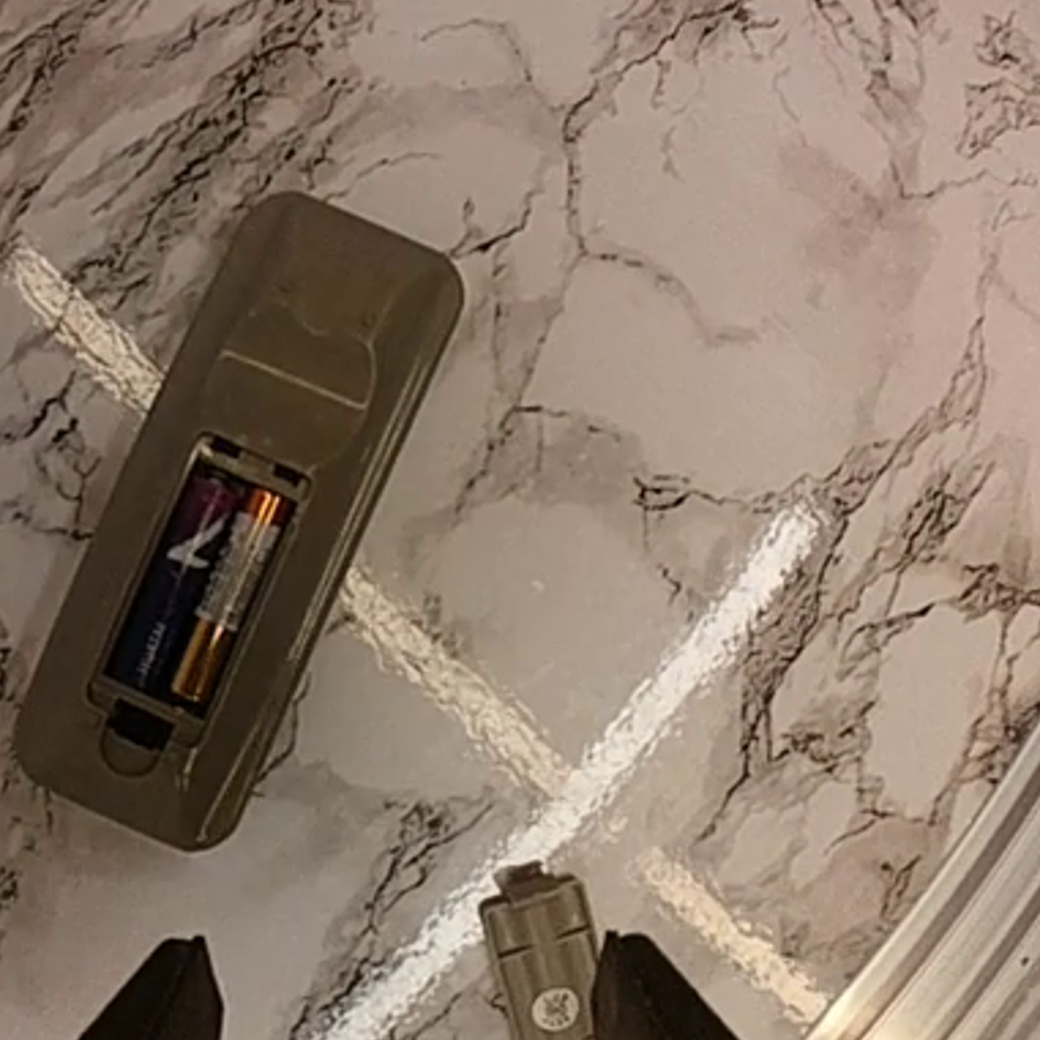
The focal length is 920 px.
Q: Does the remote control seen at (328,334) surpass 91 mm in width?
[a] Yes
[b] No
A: b
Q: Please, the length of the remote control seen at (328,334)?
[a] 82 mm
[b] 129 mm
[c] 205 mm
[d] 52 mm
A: b
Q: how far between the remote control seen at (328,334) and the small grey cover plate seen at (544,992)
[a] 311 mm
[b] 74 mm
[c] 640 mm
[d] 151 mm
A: d
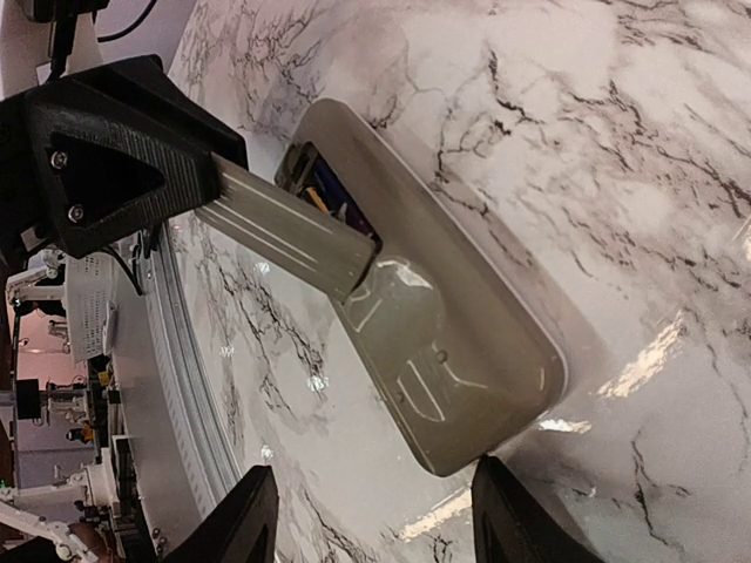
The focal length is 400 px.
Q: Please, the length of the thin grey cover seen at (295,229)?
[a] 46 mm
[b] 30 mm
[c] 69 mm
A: a
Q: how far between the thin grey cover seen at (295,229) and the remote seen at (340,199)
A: 21 mm.
